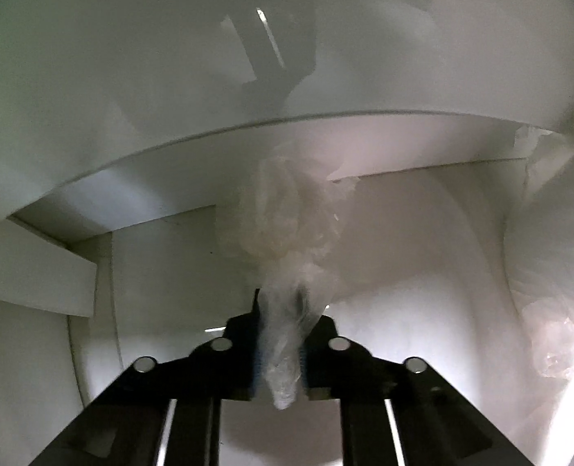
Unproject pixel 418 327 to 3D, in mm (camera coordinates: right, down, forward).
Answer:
(60, 43, 98)

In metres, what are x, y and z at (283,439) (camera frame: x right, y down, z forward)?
(-0.001, 0.095, 0.087)

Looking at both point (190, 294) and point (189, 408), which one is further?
point (190, 294)

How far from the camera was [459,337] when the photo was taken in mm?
95

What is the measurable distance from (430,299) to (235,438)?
0.112 meters

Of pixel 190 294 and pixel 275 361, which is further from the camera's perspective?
pixel 190 294

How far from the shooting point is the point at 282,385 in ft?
0.279

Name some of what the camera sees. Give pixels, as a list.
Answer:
- crumpled clear plastic wrapper (287, 231)

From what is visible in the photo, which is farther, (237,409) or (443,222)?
(443,222)

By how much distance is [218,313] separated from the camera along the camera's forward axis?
106mm

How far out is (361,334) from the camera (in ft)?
0.329

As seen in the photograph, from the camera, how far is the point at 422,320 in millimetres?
99

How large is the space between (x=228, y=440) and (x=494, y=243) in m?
0.174

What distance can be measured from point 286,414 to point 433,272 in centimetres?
9.5

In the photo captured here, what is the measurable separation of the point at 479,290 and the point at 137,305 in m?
0.176

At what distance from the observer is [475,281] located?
4.08 inches

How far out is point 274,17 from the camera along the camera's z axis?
36 mm

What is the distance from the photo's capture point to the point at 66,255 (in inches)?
3.53
